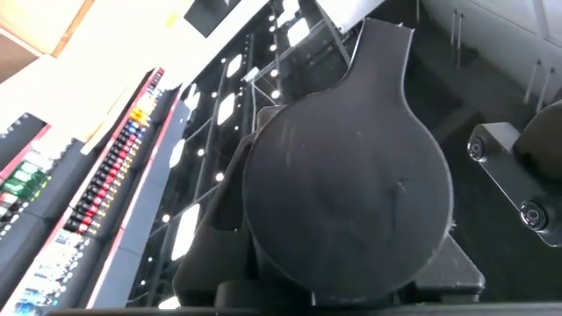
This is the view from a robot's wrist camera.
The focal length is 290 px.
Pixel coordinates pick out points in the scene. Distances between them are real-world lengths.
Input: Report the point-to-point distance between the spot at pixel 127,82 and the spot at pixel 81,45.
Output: 19.9 centimeters
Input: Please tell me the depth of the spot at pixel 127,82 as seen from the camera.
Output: 87.9 centimeters
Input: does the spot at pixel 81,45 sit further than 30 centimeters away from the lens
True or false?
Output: True
